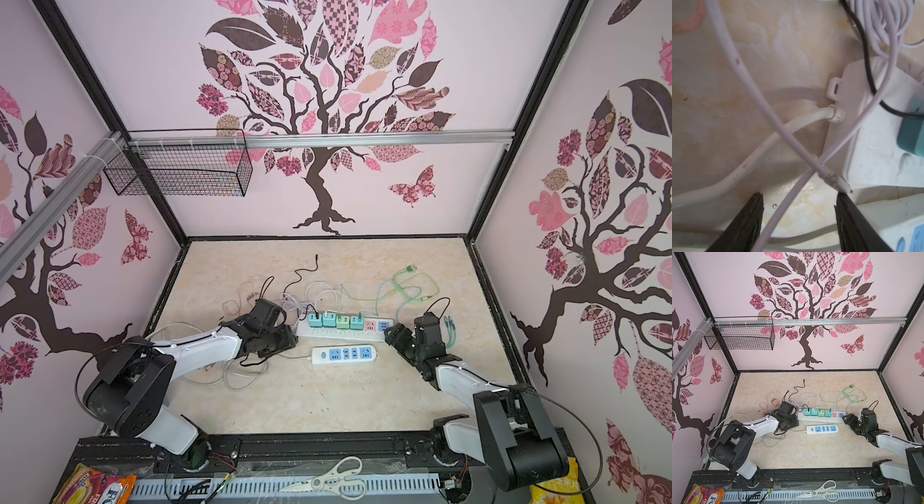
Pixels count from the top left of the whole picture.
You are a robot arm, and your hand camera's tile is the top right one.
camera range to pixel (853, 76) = 9.7cm
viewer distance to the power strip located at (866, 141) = 9.1cm
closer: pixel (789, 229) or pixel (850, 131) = pixel (850, 131)
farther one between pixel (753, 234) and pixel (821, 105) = pixel (821, 105)
